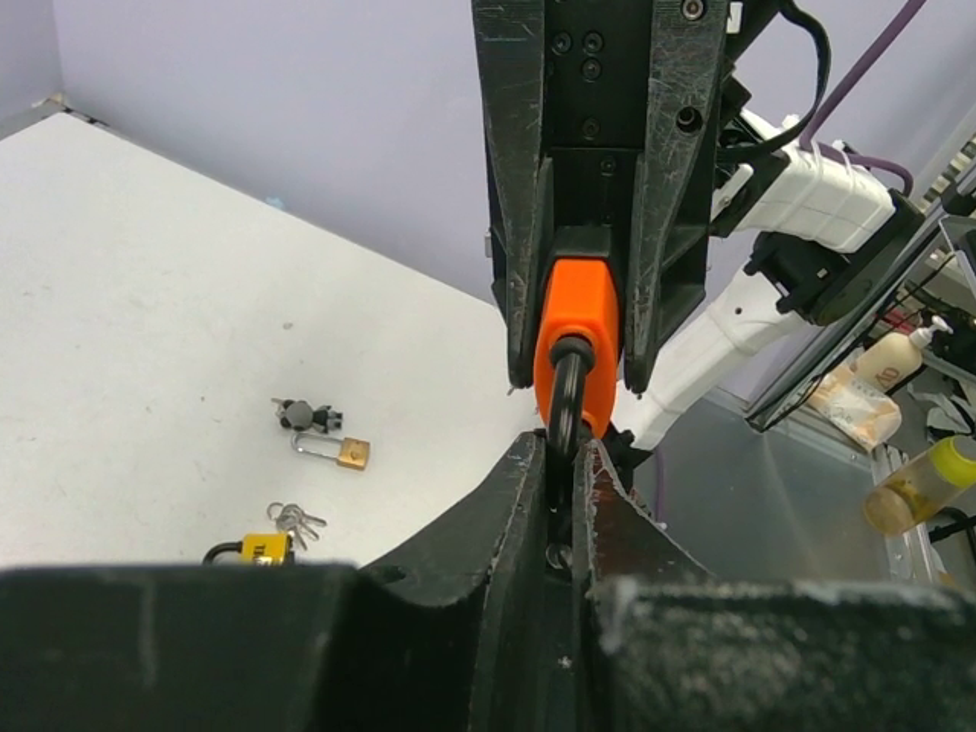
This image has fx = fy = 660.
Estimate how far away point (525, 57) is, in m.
0.191
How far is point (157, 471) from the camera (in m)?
0.576
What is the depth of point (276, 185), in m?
0.886
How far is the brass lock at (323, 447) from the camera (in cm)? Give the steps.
Physical size ≈ 7.5 cm
Edge pixels: (291, 441), (367, 456)
Size in the image = √((367 - 291)² + (456 - 441)²) = 77 px
Distance = focal length × physical size / size in the image = 660 × 7.5 / 77 = 64.3 cm
